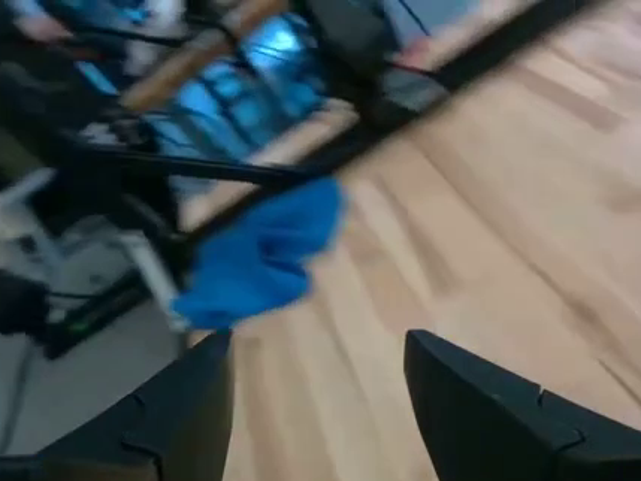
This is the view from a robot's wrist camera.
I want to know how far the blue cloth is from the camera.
Seen from the camera, the blue cloth lies at a depth of 61.9 cm.
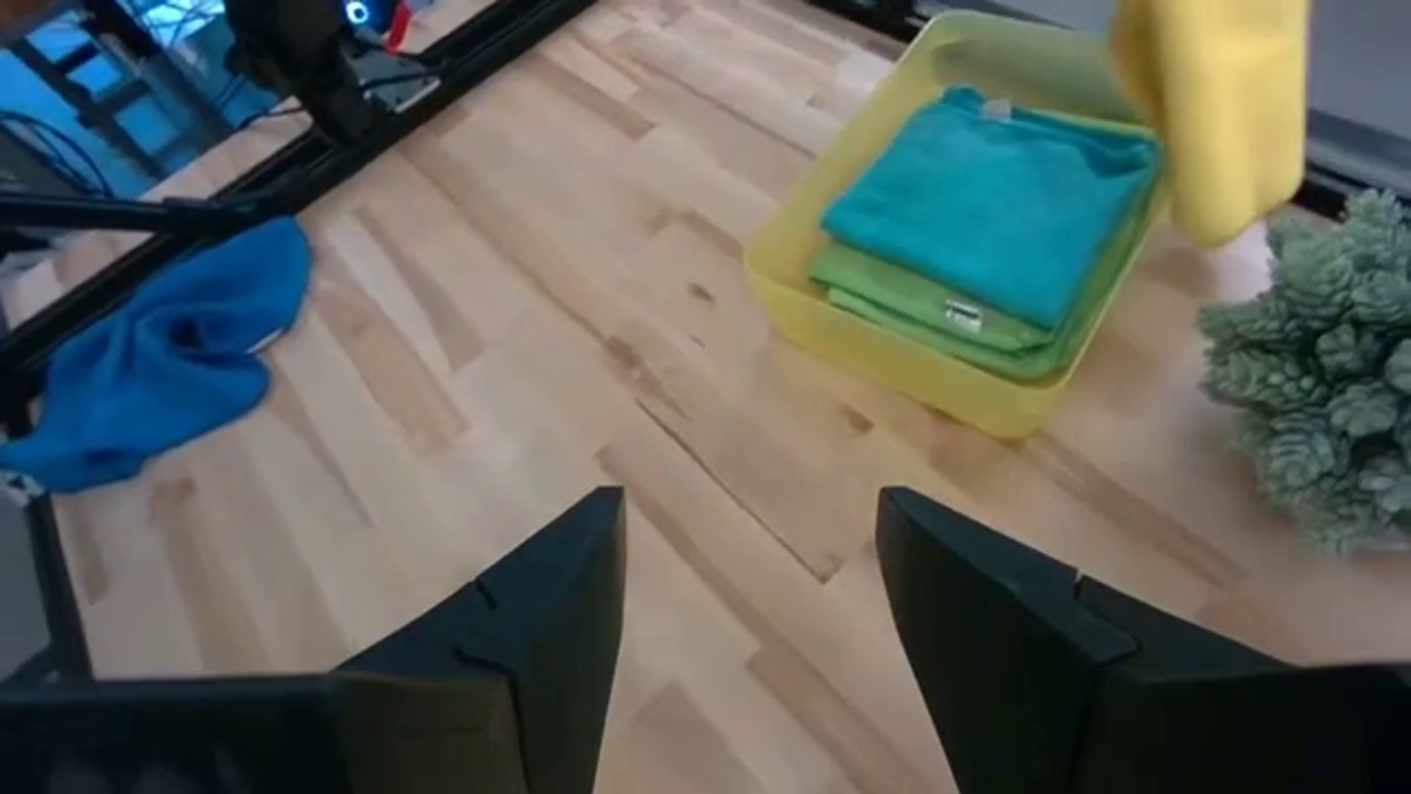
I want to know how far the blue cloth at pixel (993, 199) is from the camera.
Seen from the camera, the blue cloth at pixel (993, 199) lies at a depth of 44.2 cm.
